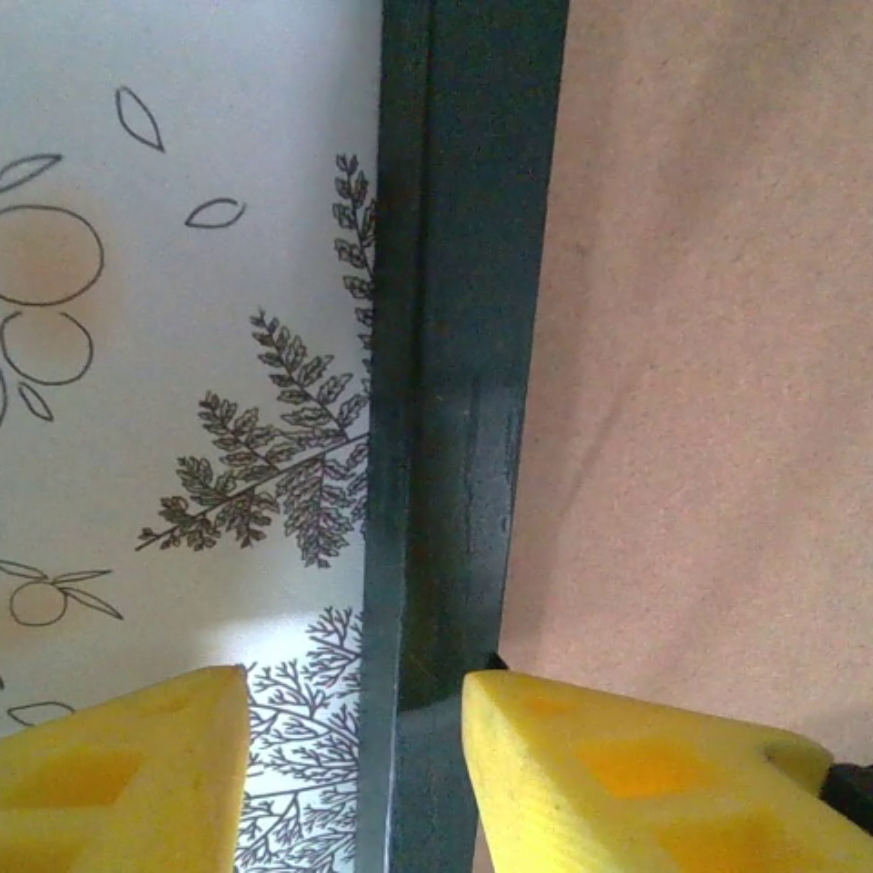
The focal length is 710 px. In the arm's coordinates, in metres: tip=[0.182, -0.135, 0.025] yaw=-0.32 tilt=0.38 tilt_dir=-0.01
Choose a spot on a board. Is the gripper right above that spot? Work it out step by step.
Board: pixel (750, 364)
Where the gripper would land: (373, 673)
Offset right in the picture ≈ 0.065 m
Offset up in the picture ≈ 0.036 m
Picture right, in the arm's axes = (cos(yaw), sin(yaw)) = (cos(-0.32), sin(-0.32)) = (0.949, -0.315)
Picture up, in the arm's axes = (-sin(yaw), cos(yaw)) = (0.315, 0.949)
Move = offset right × picture right + offset up × picture up = 0.065 × (0.949, -0.315) + 0.036 × (0.315, 0.949) = (0.073, 0.014) m
Goal = tip + move = (0.182, -0.135) + (0.073, 0.014) = (0.255, -0.121) m
Length of the move = √(0.073² + 0.014²) = 0.074 m
Lined up (within 0.02 m)? 0.074 ≥ 0.02, so no
